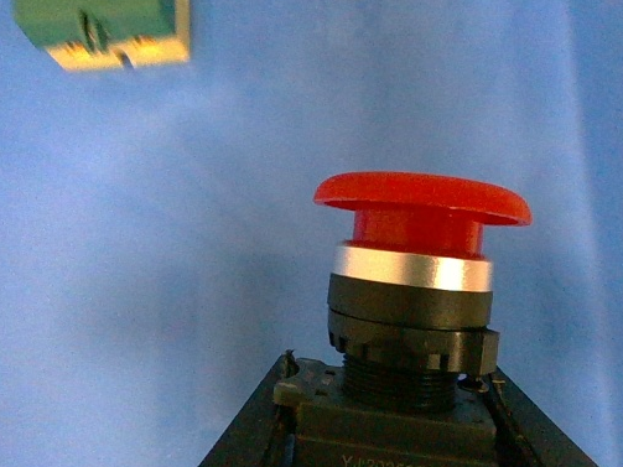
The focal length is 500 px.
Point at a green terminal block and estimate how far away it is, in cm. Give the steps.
Position in the image: (102, 8)
Opposite edges: (14, 9), (188, 9)
Size in pixels = 188 - 14 = 174 px
True size ≈ 4.9 cm
Distance from the camera = focal length · true size / size in pixels = 500 · 4.9 / 174 = 14.1 cm
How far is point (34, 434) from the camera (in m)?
0.151
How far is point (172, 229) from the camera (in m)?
0.161
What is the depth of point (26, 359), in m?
0.155
